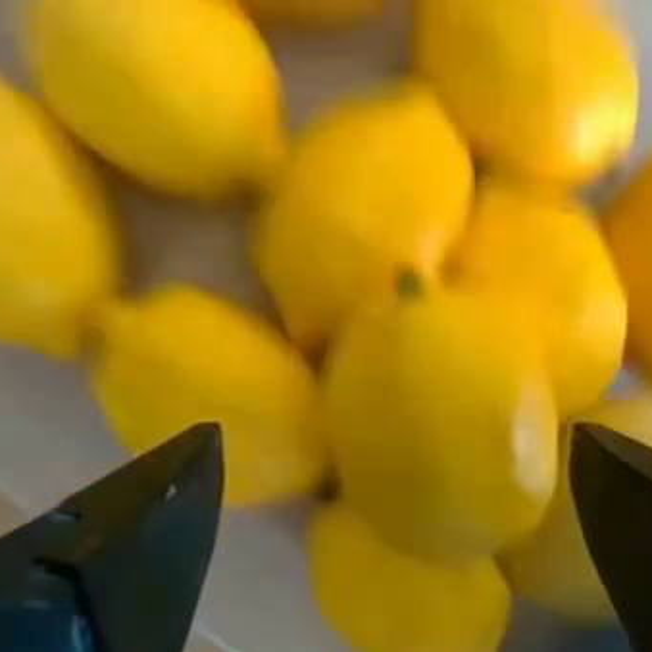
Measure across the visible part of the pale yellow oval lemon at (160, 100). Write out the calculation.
Physical span ≈ 5.3 cm
Opposite edges: (47, 100), (279, 100)
Apparent span = 279 - 47 = 232 px
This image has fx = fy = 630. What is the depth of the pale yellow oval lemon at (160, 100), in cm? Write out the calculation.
Depth = focal length · physical span / apparent span = 630 · 5.3 / 232 = 14.4 cm
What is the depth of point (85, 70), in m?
0.138
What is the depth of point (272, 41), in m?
0.178
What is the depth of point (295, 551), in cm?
20.9
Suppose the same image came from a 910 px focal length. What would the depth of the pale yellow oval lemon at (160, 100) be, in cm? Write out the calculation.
Depth = focal length · physical span / apparent span = 910 · 5.3 / 232 = 20.8 cm
